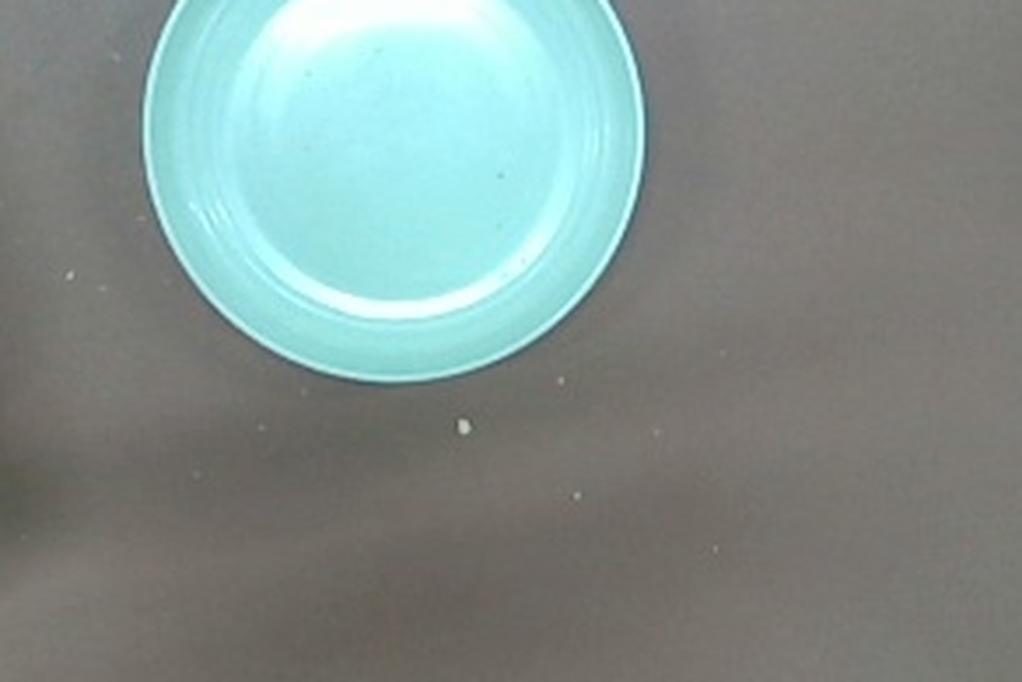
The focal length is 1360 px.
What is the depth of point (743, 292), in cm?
57.8
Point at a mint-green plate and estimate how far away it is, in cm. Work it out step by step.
Pixel: (390, 89)
Edges: (145, 131), (642, 131)
Apparent span = 642 − 145 = 497 px
Physical span ≈ 19.8 cm
Depth = focal length × physical span ÷ apparent span = 1360 × 19.8 ÷ 497 = 54.2 cm
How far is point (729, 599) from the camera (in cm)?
60.1
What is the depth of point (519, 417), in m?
0.585
